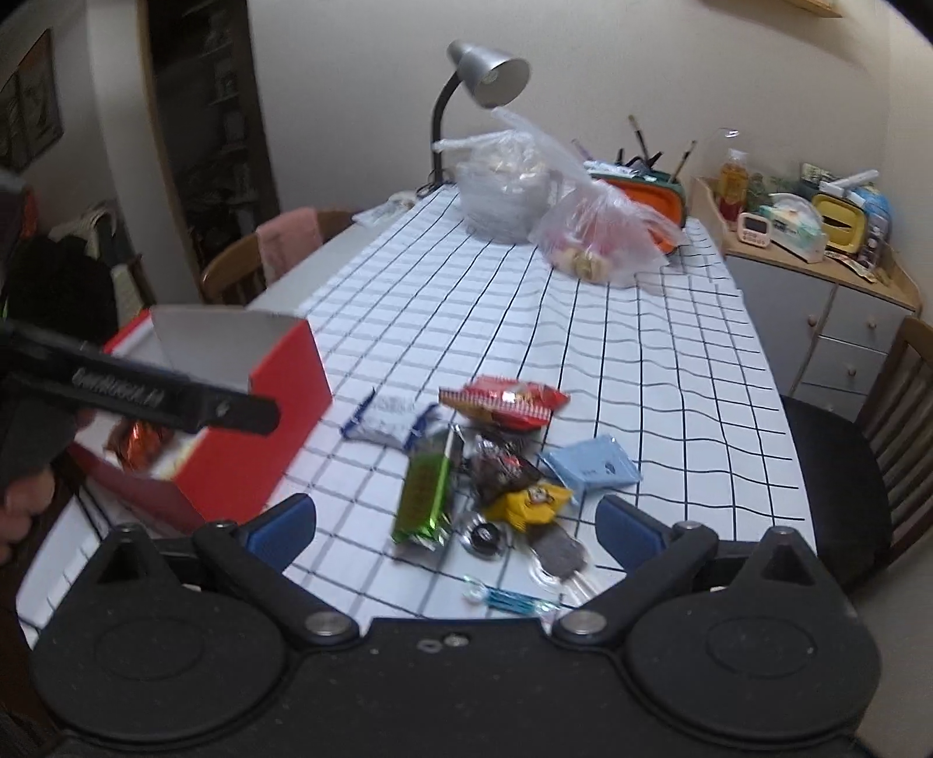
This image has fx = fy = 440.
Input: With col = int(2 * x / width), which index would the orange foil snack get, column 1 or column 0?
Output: column 0
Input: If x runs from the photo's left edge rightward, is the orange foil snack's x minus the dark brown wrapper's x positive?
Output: no
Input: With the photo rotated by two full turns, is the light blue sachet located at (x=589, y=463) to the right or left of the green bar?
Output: right
